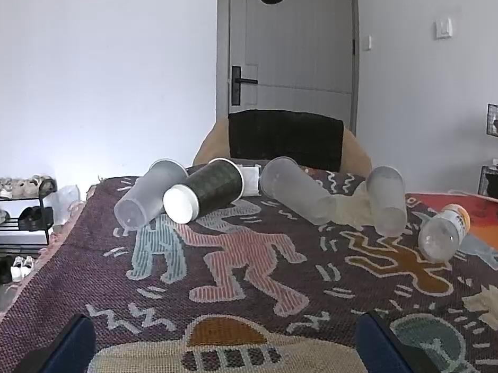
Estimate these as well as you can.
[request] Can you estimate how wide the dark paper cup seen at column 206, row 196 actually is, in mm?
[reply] Somewhere near 71 millimetres.
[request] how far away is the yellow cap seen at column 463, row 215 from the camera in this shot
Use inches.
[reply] 16.3 inches or so.
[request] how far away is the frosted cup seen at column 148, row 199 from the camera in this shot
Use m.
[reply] Around 0.497 metres.
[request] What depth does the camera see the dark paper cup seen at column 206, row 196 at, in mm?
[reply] About 521 millimetres.
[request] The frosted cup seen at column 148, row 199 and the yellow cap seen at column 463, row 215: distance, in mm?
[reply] About 501 millimetres apart.
